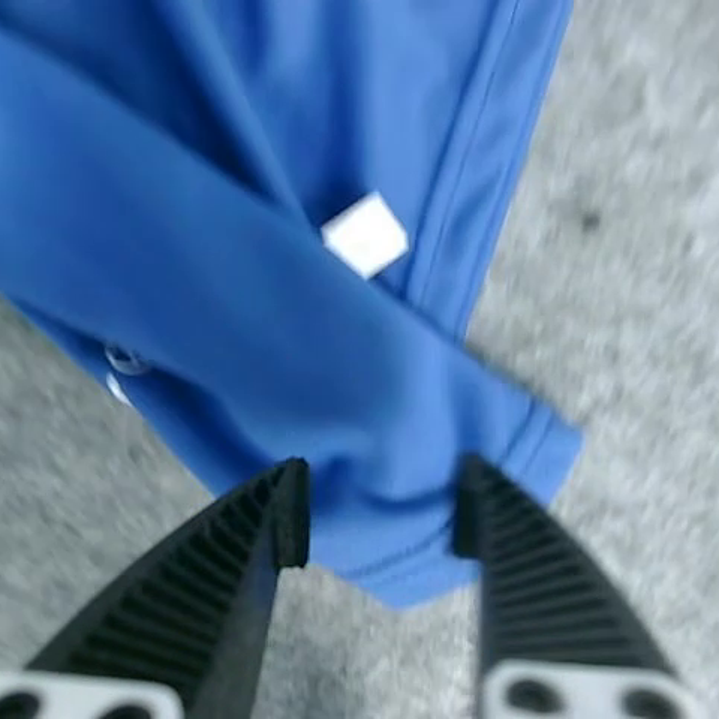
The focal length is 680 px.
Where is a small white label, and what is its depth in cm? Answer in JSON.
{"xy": [364, 235], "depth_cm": 18.4}
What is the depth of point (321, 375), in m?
0.183
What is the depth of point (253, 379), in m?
0.184
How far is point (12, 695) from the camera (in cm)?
7.3
